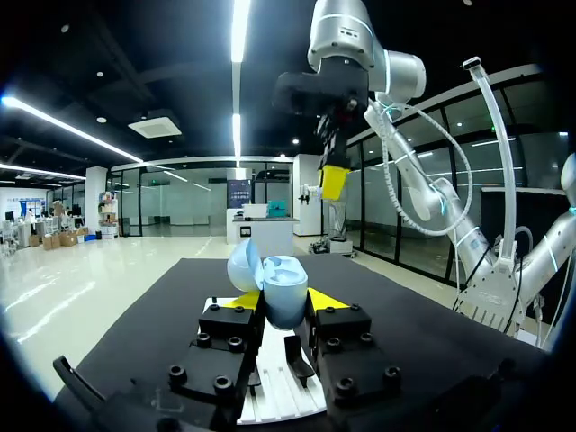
**Answer this for the image: the spot at pixel column 348, row 186 closer to the camera than the spot at pixel column 212, row 149?**
yes

**Answer this for the image: the spot at pixel column 376, row 216 closer to the camera than the spot at pixel column 397, row 188?**
no

**Answer this for the image: the spot at pixel column 281, row 130 closer to the camera than the spot at pixel column 135, row 282?**
no

**So how far is the spot at pixel column 376, row 216 from the spot at pixel column 212, row 149 (meters)? Leave out the unit.**
4.43

